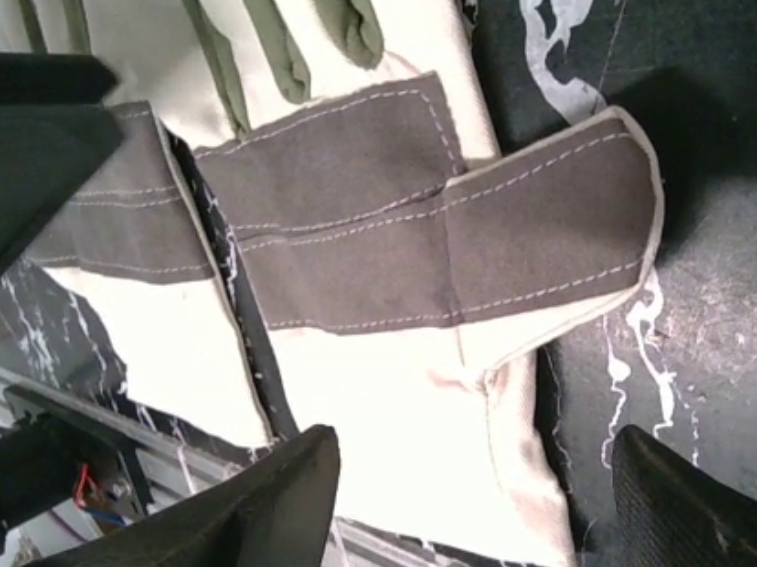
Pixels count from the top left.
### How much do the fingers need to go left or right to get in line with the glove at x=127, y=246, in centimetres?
16.3 cm to the left to line up with the glove at x=127, y=246.

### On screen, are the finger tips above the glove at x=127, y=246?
No.

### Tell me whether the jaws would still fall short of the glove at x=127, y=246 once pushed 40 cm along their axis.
No.

